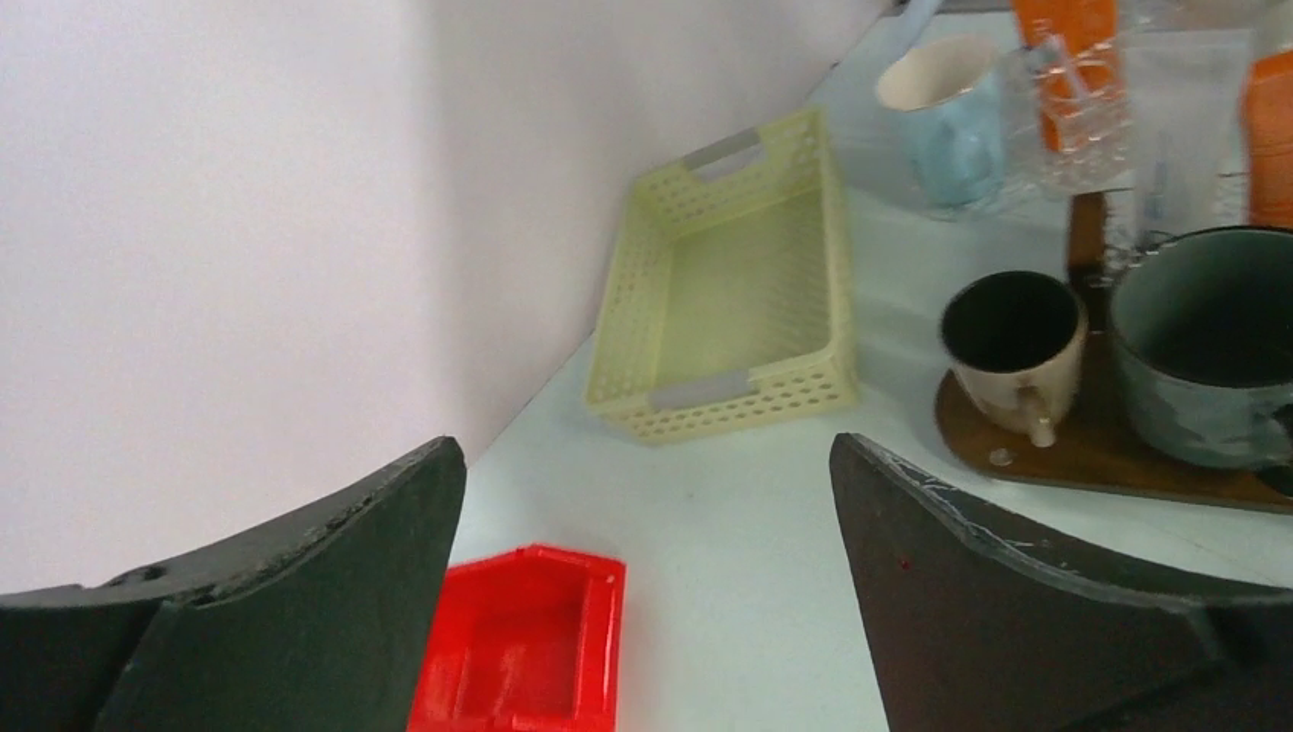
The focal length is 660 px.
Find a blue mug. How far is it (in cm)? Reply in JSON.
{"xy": [962, 130], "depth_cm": 46.5}
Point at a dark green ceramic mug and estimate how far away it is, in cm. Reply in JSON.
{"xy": [1200, 298], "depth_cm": 32.9}
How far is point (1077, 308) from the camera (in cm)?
32.6
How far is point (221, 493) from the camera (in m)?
0.58
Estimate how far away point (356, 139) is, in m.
0.54
